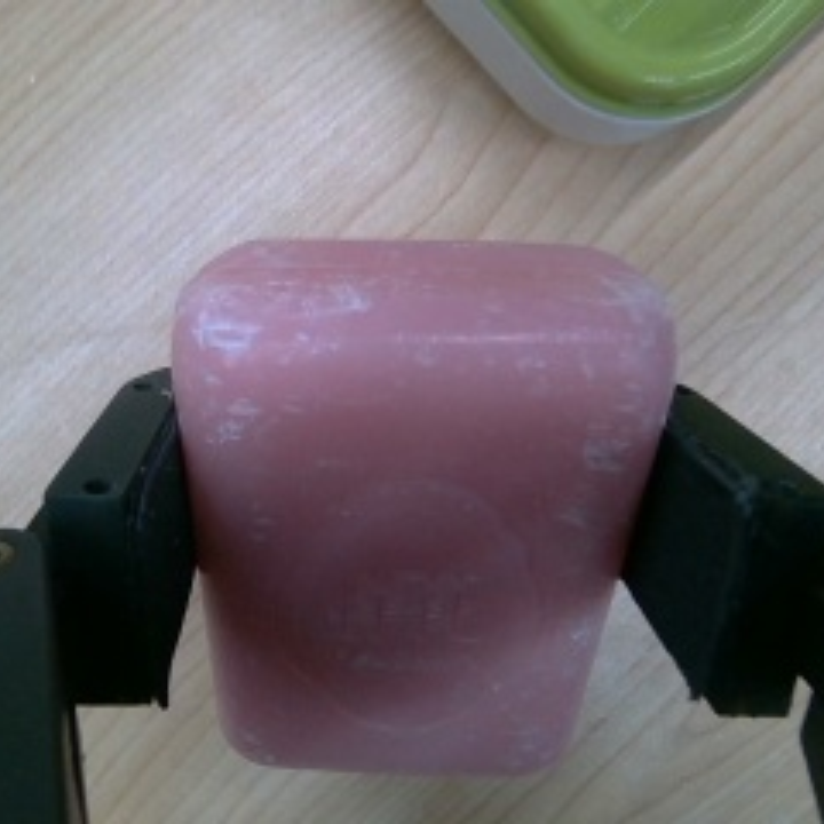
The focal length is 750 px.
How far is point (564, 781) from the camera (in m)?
0.162
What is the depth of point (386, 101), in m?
0.142
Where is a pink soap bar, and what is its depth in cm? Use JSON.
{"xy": [424, 386], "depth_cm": 7.7}
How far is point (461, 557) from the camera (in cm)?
8.6
